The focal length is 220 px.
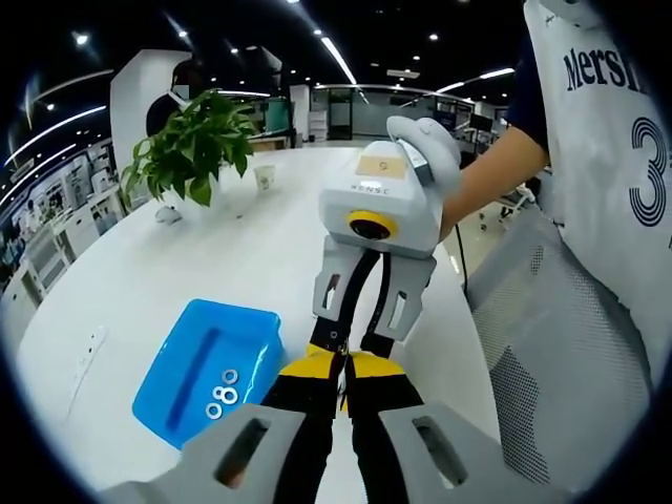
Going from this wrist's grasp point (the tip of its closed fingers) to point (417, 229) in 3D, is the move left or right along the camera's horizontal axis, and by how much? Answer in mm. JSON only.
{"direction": "right", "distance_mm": 38}

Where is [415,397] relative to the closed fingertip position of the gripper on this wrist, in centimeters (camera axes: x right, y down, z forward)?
(2.3, -0.8, -5.3)

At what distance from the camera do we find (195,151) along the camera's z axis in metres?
0.372

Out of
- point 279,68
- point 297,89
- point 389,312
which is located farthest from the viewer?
point 297,89

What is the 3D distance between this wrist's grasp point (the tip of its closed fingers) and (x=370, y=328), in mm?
38

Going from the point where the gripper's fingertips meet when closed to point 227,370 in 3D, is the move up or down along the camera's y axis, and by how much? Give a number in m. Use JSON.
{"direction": "down", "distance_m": 0.073}

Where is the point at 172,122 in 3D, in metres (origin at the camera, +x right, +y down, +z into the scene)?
(-0.427, -0.334, 0.368)

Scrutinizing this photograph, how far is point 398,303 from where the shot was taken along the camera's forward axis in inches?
5.85

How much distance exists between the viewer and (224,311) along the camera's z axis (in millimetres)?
222

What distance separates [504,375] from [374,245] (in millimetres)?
250

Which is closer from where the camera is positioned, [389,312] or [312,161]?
[389,312]

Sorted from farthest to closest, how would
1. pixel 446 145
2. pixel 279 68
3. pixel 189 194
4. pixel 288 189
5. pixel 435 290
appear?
pixel 279 68
pixel 288 189
pixel 189 194
pixel 435 290
pixel 446 145

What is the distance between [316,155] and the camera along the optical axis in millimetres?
1199

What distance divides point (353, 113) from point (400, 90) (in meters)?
1.518

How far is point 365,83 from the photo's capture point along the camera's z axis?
15.510 feet

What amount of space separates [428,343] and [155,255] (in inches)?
22.59

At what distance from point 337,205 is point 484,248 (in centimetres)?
212.1

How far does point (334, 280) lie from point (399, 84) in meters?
6.582

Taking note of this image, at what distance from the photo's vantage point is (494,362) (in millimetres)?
218

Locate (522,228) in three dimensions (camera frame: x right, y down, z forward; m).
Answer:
(0.251, -0.034, 0.228)

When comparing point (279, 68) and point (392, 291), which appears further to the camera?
point (279, 68)

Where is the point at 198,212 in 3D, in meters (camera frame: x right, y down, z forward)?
(-0.393, -0.113, 0.520)

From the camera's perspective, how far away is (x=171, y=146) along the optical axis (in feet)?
1.131

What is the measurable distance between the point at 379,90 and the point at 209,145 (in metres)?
6.238

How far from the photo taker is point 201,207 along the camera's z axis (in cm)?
51.4

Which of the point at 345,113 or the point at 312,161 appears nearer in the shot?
the point at 312,161

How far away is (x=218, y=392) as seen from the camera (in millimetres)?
175
